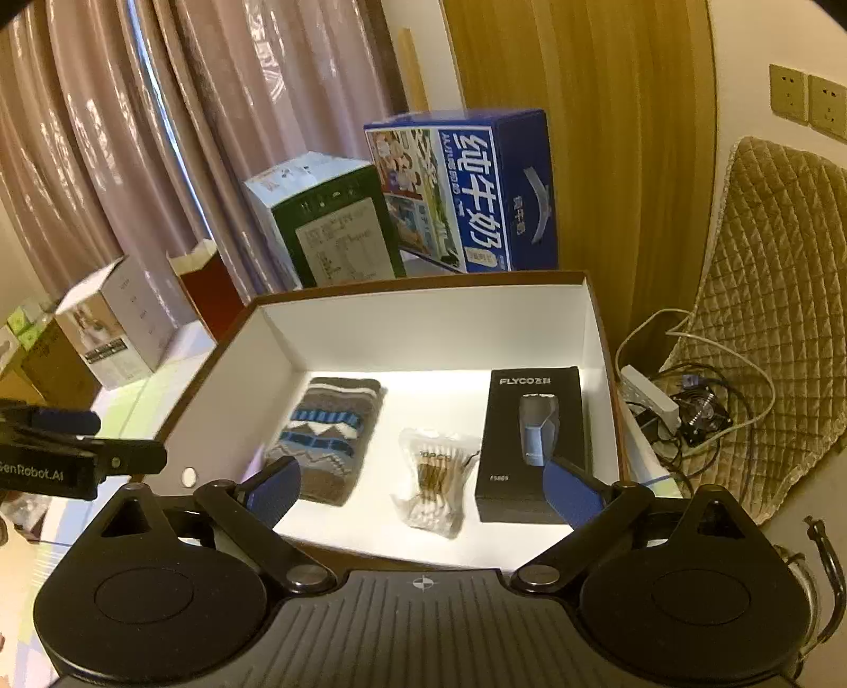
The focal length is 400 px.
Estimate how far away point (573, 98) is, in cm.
46.7
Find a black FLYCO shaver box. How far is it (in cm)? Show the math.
Position in the image: (533, 416)
Endpoints: (481, 445), (584, 445)
Span in the image = 584 - 481 = 103 px
True span ≈ 7.7 cm
Depth = focal length * true span / span in the image = 400 * 7.7 / 103 = 29.9 cm
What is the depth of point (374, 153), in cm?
54.2
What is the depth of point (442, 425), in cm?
36.9
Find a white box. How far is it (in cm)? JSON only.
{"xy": [433, 337], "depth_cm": 38.8}
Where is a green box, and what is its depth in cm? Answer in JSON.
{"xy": [324, 220], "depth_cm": 39.6}
